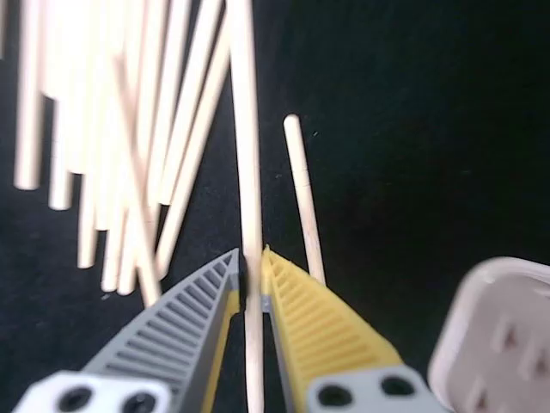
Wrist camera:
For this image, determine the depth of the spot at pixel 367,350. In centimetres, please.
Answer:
8.7 cm
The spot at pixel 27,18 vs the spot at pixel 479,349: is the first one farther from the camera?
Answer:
No
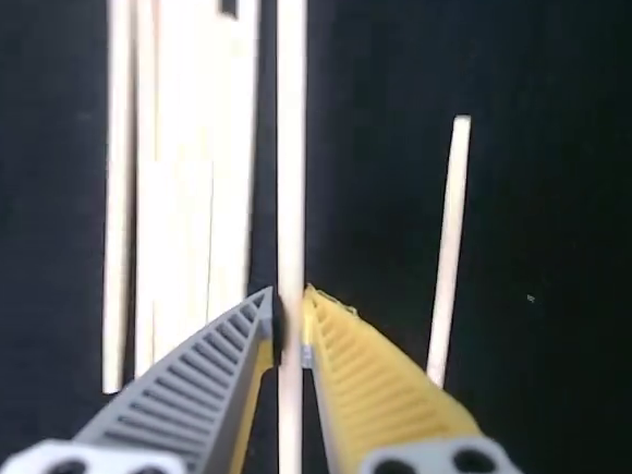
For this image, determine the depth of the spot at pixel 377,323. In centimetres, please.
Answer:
15.7 cm
